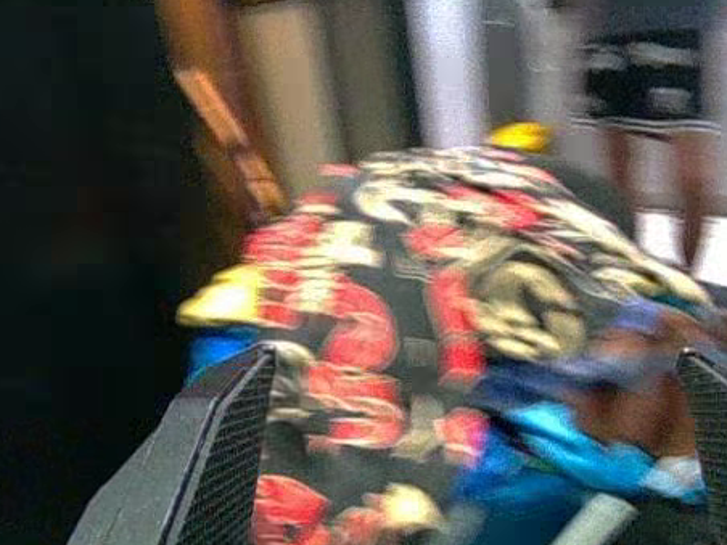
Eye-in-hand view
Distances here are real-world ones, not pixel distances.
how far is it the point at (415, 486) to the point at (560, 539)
About 9.1 centimetres, straight-line.

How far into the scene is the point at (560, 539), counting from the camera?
About 33.5 centimetres from the camera.

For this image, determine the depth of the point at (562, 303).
It's about 36.9 centimetres away.

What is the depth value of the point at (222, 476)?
Its depth is about 8.5 centimetres.

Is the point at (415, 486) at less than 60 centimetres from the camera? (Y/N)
Y.

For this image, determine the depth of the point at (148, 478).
Estimated at 7.6 centimetres.

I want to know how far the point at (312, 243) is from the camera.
Approximately 41.6 centimetres.

